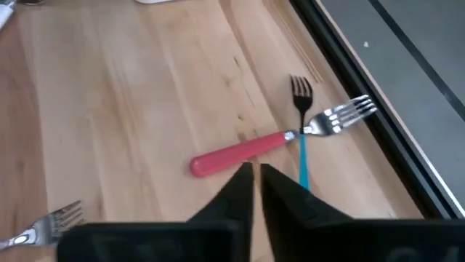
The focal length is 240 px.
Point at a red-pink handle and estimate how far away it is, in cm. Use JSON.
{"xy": [208, 163], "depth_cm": 22.1}
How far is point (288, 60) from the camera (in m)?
0.285
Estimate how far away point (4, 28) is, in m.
0.266
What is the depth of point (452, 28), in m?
1.632
